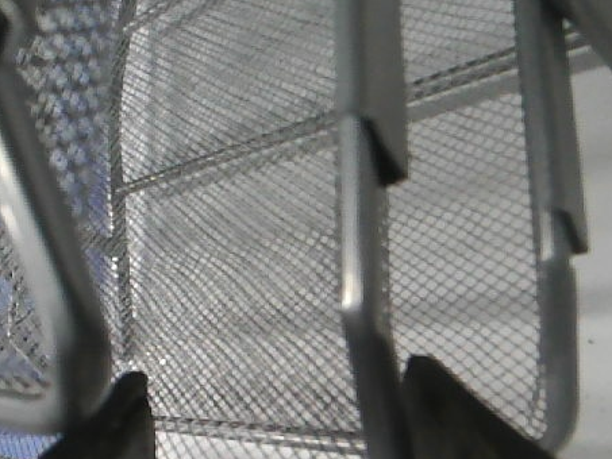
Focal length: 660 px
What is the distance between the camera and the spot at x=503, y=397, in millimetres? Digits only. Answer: 208
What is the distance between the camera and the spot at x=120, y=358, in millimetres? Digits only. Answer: 342
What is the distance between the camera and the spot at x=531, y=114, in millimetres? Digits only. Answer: 137
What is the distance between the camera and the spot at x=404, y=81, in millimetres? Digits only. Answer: 96
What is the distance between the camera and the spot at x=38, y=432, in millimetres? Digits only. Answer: 86
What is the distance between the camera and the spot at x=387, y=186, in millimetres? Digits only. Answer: 94
